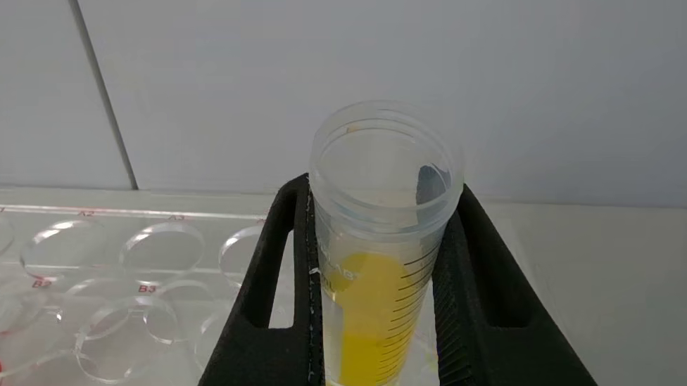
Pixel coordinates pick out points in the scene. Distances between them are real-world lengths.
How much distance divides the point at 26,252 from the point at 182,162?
0.10m

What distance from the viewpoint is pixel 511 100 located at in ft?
0.88

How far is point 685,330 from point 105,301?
0.30 metres

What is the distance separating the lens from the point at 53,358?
19.4 centimetres

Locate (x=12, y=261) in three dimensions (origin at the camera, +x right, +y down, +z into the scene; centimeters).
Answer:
(-18.8, 3.9, 25.3)

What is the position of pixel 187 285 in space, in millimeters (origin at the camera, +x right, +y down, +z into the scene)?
(-83, 49, 239)

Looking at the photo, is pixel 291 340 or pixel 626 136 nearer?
pixel 291 340

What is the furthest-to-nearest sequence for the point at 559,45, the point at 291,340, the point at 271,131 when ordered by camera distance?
the point at 271,131 → the point at 559,45 → the point at 291,340

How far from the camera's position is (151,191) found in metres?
0.31

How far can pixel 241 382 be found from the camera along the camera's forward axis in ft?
0.25

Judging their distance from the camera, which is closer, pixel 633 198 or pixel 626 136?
pixel 626 136

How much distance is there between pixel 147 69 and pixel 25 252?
12.9 centimetres

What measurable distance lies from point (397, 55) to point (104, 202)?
0.21m

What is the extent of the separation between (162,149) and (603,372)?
0.898ft

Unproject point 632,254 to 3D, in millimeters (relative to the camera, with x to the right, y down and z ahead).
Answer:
(177, 38, 283)

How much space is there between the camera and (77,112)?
269mm

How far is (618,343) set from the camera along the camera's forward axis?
0.23 m

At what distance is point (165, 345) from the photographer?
0.21 m

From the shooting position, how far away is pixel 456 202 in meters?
0.11

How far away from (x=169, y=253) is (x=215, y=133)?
0.08m

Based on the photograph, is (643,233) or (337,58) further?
(643,233)

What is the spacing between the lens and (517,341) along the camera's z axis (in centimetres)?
8.3

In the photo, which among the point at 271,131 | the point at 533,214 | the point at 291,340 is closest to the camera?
the point at 291,340
